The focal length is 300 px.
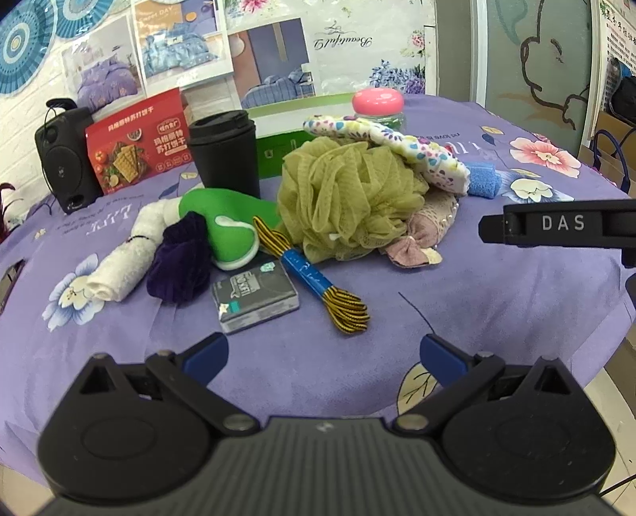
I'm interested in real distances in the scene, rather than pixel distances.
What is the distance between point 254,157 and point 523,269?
31.5 centimetres

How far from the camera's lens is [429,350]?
0.411ft

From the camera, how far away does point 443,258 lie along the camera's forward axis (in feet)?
0.835

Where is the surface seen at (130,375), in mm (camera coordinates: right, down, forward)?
(-64, 36, 76)

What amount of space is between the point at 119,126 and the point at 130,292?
0.403 m

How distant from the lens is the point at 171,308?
0.241 m

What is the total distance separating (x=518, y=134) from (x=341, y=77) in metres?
0.426

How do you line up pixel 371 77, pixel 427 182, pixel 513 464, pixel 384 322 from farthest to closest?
pixel 371 77, pixel 427 182, pixel 384 322, pixel 513 464

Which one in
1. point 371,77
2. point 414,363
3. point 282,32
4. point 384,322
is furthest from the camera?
point 371,77

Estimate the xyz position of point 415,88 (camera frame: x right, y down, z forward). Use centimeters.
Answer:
(23.0, -45.6, 64.7)

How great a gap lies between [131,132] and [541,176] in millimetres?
743

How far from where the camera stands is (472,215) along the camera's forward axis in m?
0.300

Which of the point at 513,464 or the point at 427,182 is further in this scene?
the point at 427,182

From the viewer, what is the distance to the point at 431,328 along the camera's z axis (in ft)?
0.663

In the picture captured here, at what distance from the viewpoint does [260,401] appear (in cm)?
17.6

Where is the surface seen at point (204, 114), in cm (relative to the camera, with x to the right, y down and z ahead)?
(-28.4, -34.9, 58.3)

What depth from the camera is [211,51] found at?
18.69 inches

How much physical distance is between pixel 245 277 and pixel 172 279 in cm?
6.3

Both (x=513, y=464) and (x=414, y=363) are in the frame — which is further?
(x=414, y=363)

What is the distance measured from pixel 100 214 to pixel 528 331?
0.632 m

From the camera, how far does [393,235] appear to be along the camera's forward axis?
228mm

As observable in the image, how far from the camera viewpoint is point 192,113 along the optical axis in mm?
565

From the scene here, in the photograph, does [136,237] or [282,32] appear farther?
[282,32]
